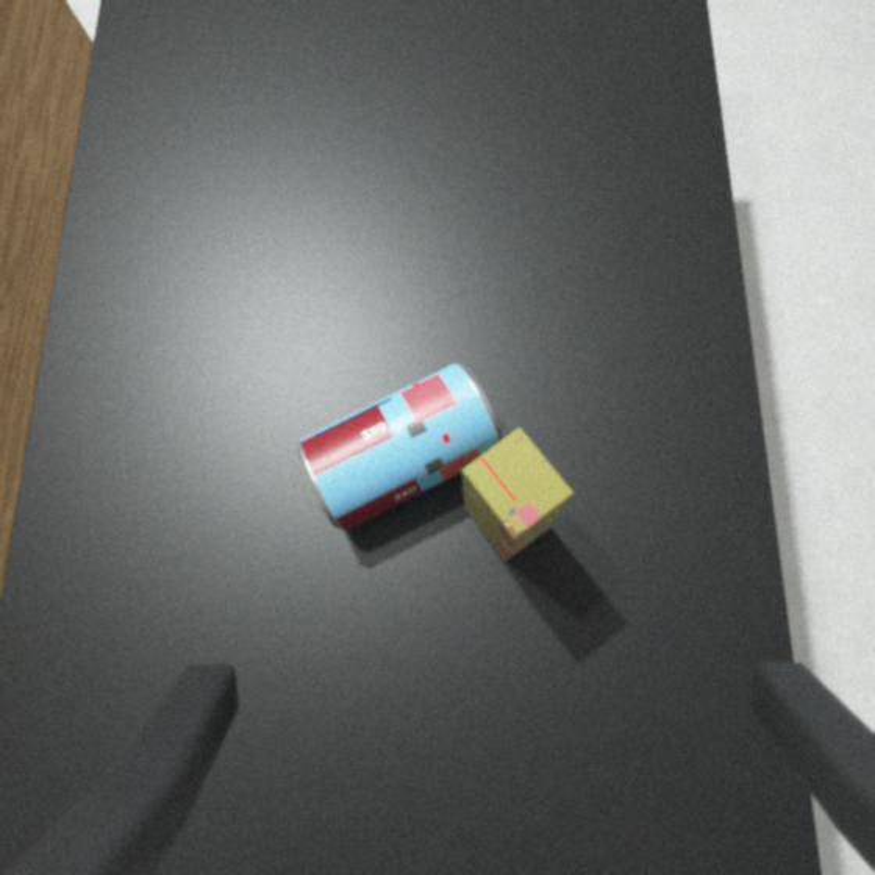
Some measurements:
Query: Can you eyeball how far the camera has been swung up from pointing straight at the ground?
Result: 16°.
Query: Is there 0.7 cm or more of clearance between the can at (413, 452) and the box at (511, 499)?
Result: Yes.
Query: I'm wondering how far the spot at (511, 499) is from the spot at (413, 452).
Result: 8.9 cm.
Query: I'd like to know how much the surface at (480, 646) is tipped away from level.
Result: 0°.
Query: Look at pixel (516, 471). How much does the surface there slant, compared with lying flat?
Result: 0°.
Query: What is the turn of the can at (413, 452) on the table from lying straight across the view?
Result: 27°.
